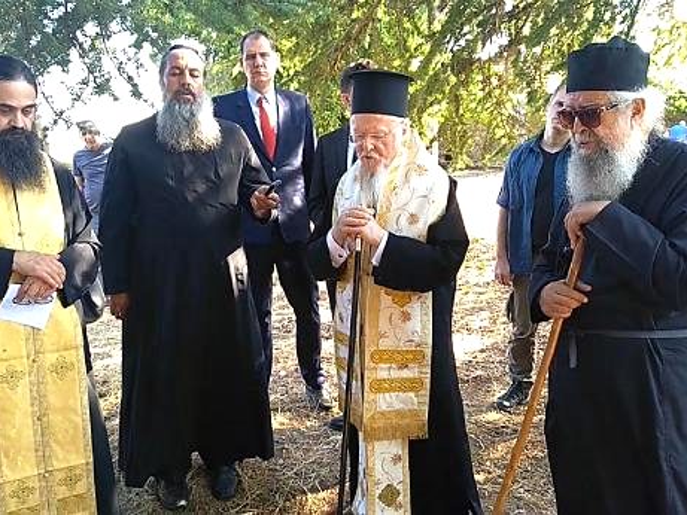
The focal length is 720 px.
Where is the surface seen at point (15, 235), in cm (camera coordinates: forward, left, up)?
(295, 134, 9)

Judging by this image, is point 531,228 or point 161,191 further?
point 531,228

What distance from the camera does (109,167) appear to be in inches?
142

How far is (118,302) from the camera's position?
3.57m

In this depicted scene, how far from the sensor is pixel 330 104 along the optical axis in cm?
695

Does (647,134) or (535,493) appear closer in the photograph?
(647,134)

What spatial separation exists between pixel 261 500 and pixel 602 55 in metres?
2.75

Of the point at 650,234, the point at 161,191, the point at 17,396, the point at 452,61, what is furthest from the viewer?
the point at 452,61

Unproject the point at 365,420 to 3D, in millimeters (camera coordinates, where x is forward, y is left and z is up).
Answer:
(3042, -95, -693)

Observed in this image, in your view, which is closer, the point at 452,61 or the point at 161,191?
the point at 161,191

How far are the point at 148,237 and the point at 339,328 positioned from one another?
1070mm

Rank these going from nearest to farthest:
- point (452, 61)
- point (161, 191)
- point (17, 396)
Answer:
point (17, 396) → point (161, 191) → point (452, 61)

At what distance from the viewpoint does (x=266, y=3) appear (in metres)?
6.29

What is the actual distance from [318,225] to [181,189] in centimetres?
70

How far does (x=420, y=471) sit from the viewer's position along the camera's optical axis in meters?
3.20

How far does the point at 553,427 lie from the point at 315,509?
1.61m

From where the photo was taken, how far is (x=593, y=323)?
235 centimetres

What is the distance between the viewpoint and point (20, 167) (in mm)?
2975

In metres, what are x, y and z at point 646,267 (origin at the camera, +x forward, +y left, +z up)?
(2.08, -0.88, -0.03)

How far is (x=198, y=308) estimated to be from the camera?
360cm

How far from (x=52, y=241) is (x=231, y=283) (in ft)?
3.02

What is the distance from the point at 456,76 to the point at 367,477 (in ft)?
13.3

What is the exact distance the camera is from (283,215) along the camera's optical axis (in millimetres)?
4526
